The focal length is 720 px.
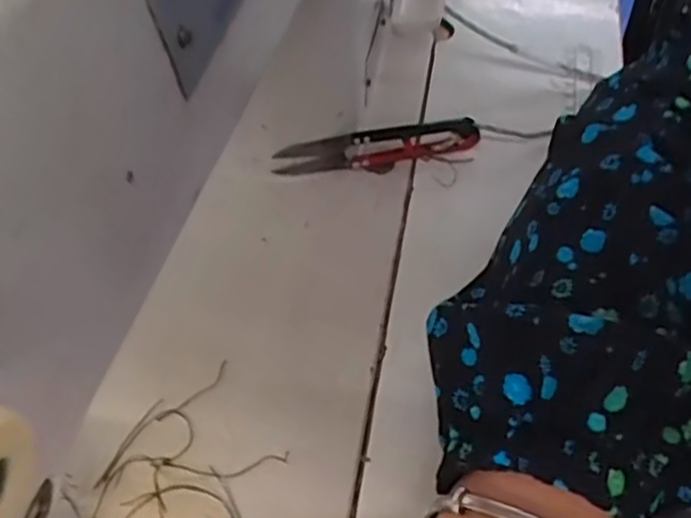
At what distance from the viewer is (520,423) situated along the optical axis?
0.231m

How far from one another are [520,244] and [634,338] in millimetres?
76

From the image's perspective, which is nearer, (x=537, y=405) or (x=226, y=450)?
(x=537, y=405)

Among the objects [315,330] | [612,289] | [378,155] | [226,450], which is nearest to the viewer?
[612,289]

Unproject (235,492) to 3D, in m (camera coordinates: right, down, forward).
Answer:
(-0.042, 0.090, 0.277)

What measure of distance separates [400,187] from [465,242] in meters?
0.045

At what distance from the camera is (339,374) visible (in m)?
0.308

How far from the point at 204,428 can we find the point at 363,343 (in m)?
0.077

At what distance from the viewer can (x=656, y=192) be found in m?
0.271

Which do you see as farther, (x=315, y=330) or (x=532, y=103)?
(x=532, y=103)

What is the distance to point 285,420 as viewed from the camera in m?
0.296

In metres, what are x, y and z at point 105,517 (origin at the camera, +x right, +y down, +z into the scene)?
(-0.091, 0.098, 0.271)

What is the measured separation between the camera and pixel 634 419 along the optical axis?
0.230m

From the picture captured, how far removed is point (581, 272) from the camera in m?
0.262

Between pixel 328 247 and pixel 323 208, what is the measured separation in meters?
0.023

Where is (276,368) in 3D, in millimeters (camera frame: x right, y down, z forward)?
(-30, 48, 312)

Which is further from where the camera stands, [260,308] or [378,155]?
[378,155]

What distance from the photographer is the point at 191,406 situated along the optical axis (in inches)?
11.75

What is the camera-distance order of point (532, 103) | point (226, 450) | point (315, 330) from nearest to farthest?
point (226, 450)
point (315, 330)
point (532, 103)

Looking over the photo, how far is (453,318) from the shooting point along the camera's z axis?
10.32 inches

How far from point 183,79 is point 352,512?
7.52 inches

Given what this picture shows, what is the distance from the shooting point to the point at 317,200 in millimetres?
359

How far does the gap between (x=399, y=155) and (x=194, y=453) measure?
18.0cm
